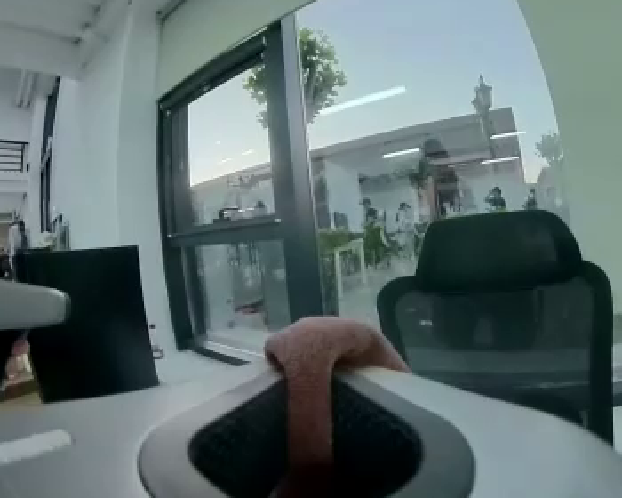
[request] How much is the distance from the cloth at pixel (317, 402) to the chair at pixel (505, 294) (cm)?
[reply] 57 cm
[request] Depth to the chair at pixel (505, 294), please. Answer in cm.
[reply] 49 cm
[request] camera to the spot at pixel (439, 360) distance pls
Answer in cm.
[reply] 50 cm
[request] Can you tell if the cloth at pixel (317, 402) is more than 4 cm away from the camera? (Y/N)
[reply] Y
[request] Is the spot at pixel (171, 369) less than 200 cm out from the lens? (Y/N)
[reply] Y
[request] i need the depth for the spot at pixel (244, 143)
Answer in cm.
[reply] 114 cm
